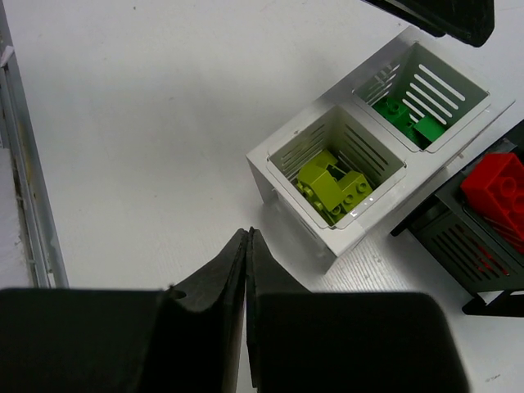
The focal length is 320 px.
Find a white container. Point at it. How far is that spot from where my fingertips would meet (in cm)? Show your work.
Where the fingertips would meet: at (248, 237), depth ≈ 14.9 cm
White container: at (412, 70), depth ≈ 29.5 cm
Ahead = object depth − fingertip depth = 29.5 − 14.9 = 14.6 cm
Right of the fingertips ≈ 14.6 cm
Down from the fingertips ≈ -13.8 cm
Total distance = √(ahead² + right² + down²) = √(14.6² + 14.6² + (-13.8)²) = 24.8 cm
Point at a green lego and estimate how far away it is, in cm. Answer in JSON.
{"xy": [333, 191], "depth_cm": 26.7}
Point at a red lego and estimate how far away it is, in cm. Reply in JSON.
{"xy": [494, 187], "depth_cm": 20.7}
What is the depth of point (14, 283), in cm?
38.4
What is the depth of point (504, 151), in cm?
23.2
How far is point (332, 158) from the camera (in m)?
0.33
